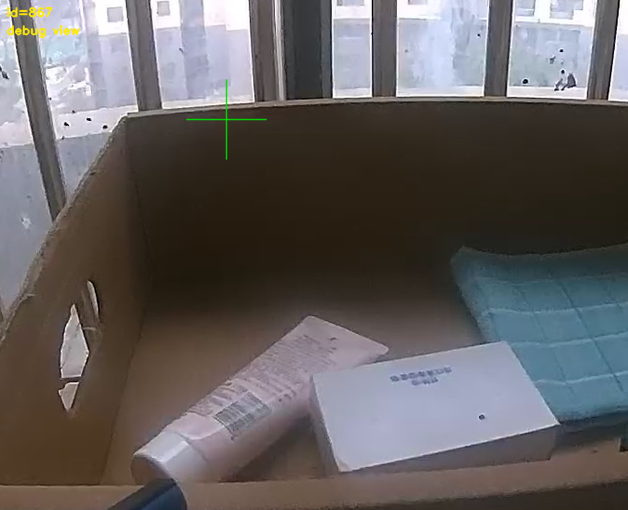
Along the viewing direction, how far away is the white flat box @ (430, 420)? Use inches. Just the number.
12.9

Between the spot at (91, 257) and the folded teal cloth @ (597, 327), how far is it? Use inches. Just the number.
12.4

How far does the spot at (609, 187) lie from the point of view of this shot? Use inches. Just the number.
18.0

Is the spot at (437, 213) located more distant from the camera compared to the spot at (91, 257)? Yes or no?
yes

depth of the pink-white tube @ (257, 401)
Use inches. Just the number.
14.4

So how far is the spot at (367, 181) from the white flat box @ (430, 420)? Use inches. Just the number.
7.6

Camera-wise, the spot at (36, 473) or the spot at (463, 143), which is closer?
spot at (36, 473)

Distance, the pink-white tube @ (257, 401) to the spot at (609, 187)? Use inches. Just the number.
11.3

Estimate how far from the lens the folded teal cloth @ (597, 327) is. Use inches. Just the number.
15.9

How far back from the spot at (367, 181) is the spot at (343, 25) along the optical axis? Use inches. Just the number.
12.7

